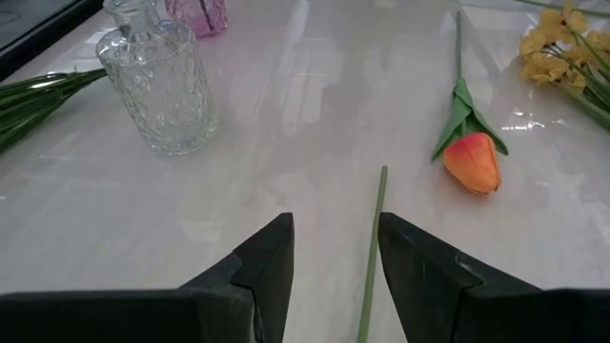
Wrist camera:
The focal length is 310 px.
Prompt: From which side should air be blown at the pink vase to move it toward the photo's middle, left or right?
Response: Left.

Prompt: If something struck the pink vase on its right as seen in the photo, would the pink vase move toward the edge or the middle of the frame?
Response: The edge.

